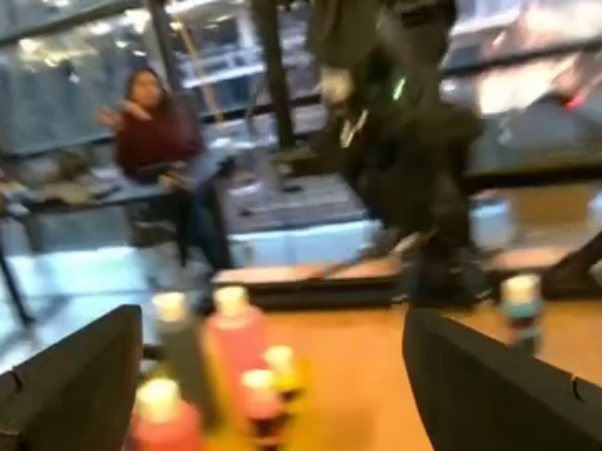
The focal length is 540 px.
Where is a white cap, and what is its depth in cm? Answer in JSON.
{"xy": [159, 394], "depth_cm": 40.3}
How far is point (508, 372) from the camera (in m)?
0.08
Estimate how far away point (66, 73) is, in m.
3.79
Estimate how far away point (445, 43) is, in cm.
68.7
